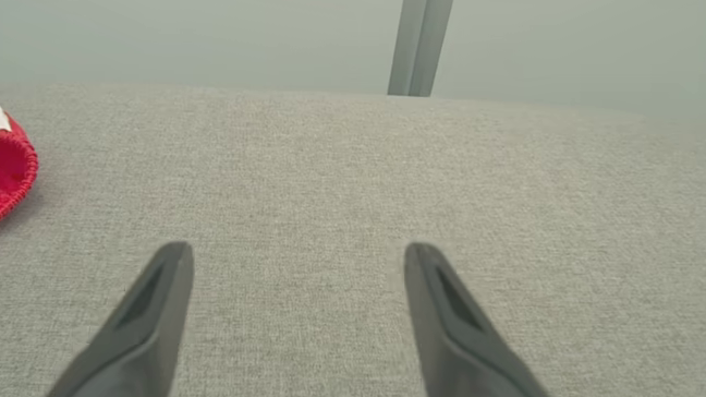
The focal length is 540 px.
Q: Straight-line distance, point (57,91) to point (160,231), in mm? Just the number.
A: 221
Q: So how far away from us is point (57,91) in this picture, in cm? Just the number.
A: 39.9
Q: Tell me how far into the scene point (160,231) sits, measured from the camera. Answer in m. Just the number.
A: 0.259
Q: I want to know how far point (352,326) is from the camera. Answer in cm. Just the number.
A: 22.8
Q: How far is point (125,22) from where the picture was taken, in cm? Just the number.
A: 68.1
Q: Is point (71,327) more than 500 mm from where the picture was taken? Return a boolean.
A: False
